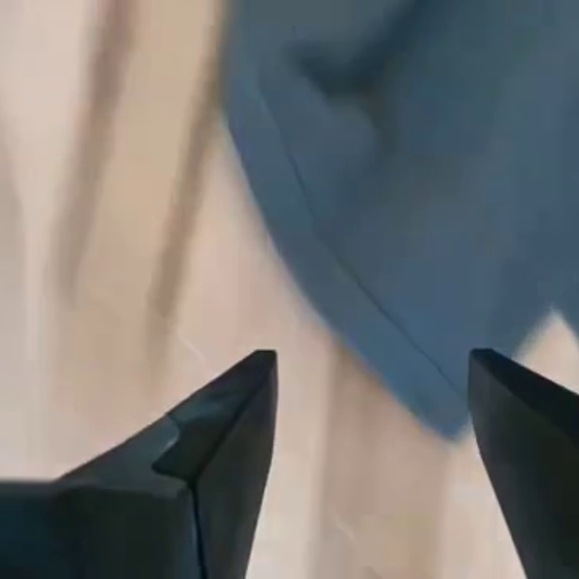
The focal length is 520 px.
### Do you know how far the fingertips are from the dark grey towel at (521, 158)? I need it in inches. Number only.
4.4

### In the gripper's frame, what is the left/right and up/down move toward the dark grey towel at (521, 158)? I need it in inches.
2.2 to the right, 1.4 up

